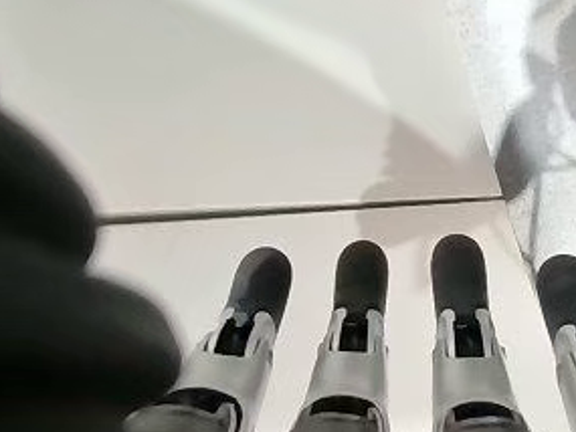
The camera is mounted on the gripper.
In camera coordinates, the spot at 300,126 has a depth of 241 mm.
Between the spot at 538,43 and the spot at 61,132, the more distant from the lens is the spot at 538,43.
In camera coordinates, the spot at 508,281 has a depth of 399 mm.
